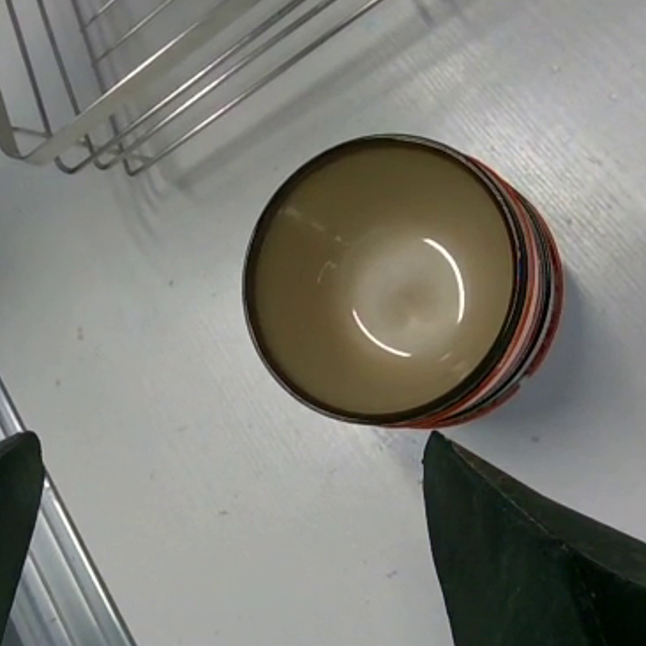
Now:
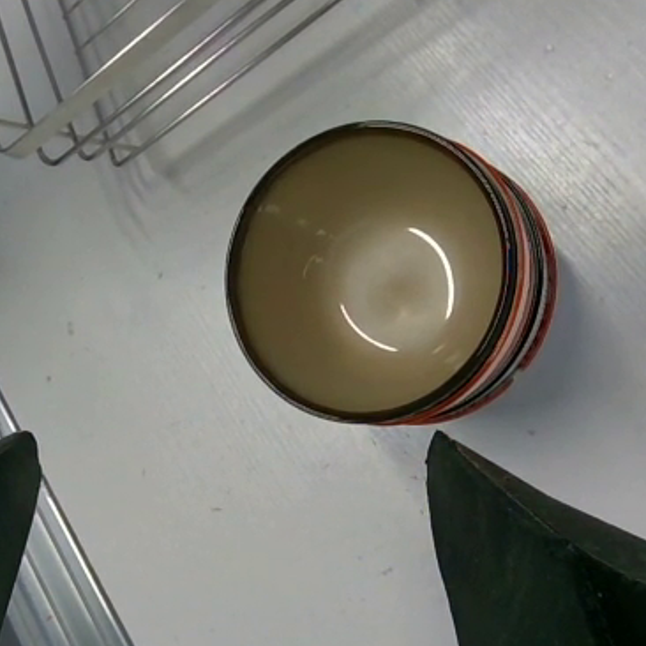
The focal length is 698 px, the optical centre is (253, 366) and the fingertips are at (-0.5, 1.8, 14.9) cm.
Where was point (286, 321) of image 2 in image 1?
[300, 324]
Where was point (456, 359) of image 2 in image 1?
[465, 365]
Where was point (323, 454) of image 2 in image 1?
[330, 459]
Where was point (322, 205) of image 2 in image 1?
[337, 214]
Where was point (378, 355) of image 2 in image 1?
[389, 360]
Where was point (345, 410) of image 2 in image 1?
[356, 411]
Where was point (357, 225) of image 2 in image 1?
[370, 234]
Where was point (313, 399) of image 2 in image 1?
[325, 400]
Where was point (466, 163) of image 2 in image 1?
[480, 176]
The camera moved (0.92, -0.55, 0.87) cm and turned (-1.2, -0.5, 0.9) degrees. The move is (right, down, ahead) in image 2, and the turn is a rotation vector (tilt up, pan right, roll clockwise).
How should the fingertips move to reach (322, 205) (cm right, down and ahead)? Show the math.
Same point in image 1: (337, 214)
Lens distortion: small
Without the rotation = (337, 214) rotated by (1.2, 0.5, -0.9) degrees = (341, 197)
Parallax in x = 341 − 322 = 19 px
Pixels from centre = 341 − 253 = 88 px
Depth = (focal length × move right − pixels from centre × move ahead) ÷ parallax = (698 × 0.92 − 88 × 0.87) ÷ 19 = (642.16 − 76.56) ÷ 19 = 565.6 ÷ 19 = 29.8 cm
Right of the camera = (x − centre x) × depth ÷ focal length = (322 − 253) × 29.8 ÷ 698 = 2.9 cm
Down from the camera = (y − centre y) × depth ÷ focal length = (205 − 366) × 29.8 ÷ 698 = -6.9 cm
From the fingertips = (right, down, depth) − fingertips = (2.9, -6.9, 29.8) − (-0.5, 1.8, 14.9) = (3.4, -8.7, 14.9) cm
Between the fingers? no
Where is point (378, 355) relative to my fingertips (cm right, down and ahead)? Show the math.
Same point in image 1: (389, 360)
Lens distortion: small
Without the rotation = (389, 360) rotated by (1.2, 0.5, -0.9) degrees = (395, 343)
Parallax in x = 395 − 378 = 17 px
Pixels from centre = 395 − 253 = 142 px
Depth = (focal length × move right − pixels from centre × move ahead) ÷ parallax = (698 × 0.92 − 142 × 0.87) ÷ 17 = (642.16 − 123.54) ÷ 17 = 518.62 ÷ 17 = 30.5 cm
Right of the camera = (x − centre x) × depth ÷ focal length = (378 − 253) × 30.5 ÷ 698 = 5.5 cm
Down from the camera = (y − centre y) × depth ÷ focal length = (355 − 366) × 30.5 ÷ 698 = -0.5 cm
From the fingertips = (right, down, depth) − fingertips = (5.5, -0.5, 30.5) − (-0.5, 1.8, 14.9) = (6.0, -2.3, 15.6) cm
Between the fingers? no
